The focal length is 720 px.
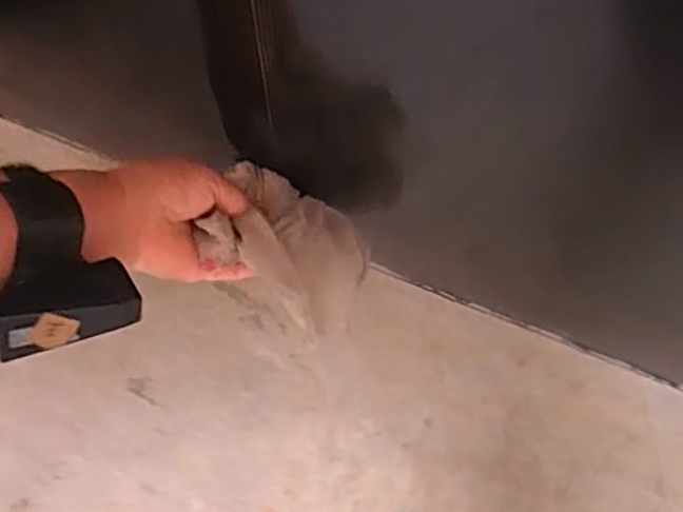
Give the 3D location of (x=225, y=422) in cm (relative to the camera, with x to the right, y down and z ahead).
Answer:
(-9.8, 14.1, 60.5)

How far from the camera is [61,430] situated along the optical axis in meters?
0.60

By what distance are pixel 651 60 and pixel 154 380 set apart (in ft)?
1.76

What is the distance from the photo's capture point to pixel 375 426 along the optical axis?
607mm

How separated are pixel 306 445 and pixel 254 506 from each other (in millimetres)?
64

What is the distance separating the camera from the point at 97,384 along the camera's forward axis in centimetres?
61.0

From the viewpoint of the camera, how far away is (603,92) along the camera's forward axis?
688mm

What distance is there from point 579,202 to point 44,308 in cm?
54.3

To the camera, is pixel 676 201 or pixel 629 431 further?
pixel 676 201

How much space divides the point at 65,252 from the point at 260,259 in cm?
13.5

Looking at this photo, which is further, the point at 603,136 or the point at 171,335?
the point at 603,136

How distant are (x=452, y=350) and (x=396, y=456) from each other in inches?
4.04

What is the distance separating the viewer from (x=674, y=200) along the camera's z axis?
28.32 inches

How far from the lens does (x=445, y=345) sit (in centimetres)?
62.6

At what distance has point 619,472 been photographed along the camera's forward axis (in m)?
0.60

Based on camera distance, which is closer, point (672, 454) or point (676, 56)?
point (672, 454)

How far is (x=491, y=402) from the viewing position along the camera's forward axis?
0.62 metres

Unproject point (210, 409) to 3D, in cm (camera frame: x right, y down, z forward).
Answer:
(-11.1, 13.0, 60.8)

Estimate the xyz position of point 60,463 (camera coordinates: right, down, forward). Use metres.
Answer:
(-0.232, 0.171, 0.595)

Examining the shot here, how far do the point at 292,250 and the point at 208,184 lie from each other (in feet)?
0.24

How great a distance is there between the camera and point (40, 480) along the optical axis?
59.1cm
